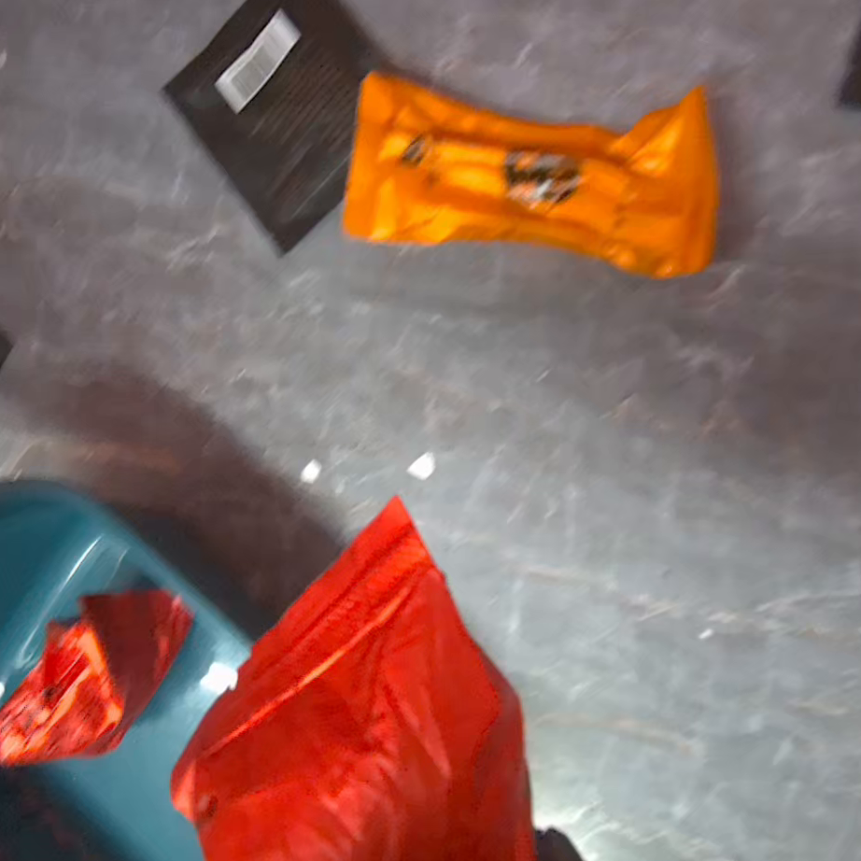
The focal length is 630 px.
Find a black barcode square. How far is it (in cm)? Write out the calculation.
Position in the image: (270, 102)
Endpoints: (214, 164), (371, 37)
Apparent size = sqrt((371 - 214)^2 + (164 - 37)^2) = 202 px
Physical size: about 8.3 cm
Depth = focal length * physical size / apparent size = 630 * 8.3 / 202 = 25.9 cm
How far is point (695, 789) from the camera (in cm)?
24.8
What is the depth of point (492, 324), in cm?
25.7
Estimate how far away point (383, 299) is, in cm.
26.5
